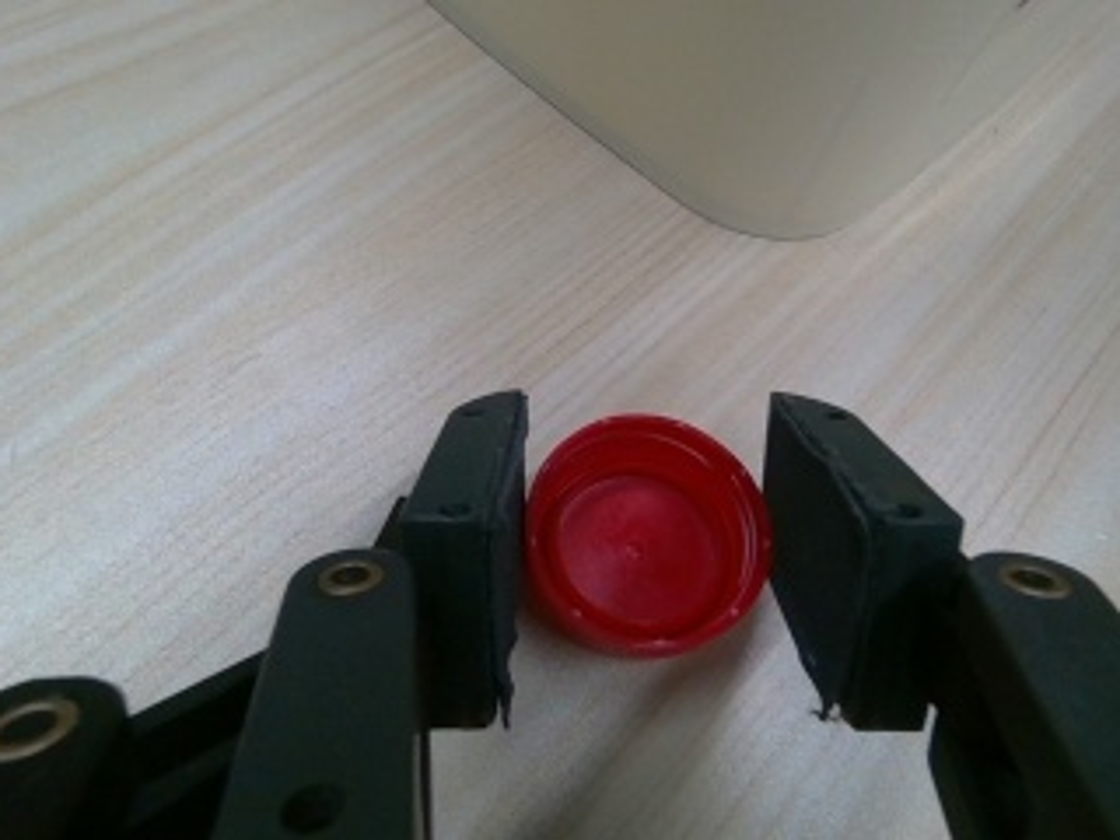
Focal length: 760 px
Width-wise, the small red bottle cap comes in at 28 mm.
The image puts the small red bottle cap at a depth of 91 mm.
